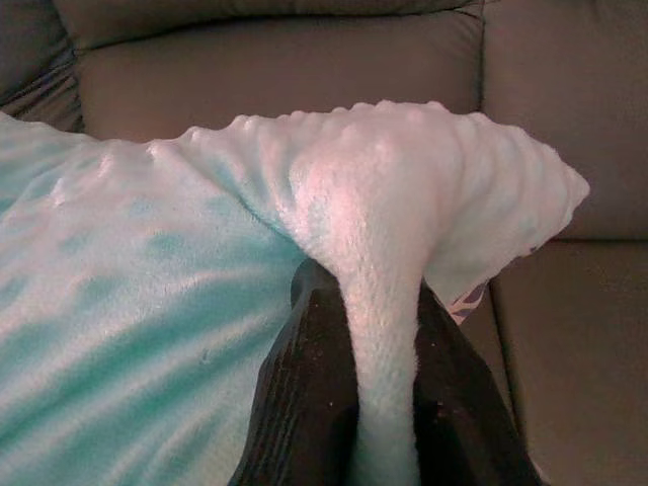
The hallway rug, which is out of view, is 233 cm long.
distance from camera to the grey leather sofa seen at 303,61?
Answer: roughly 48.4 cm
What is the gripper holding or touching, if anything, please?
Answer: Soft, bumpy aqua fabric
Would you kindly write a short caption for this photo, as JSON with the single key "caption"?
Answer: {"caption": "A dark gripper pinching soft, pale aqua fabric in front of a sofa"}
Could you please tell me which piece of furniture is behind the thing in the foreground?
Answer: A sofa
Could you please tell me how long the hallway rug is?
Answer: The hallway rug is 233 cm long.
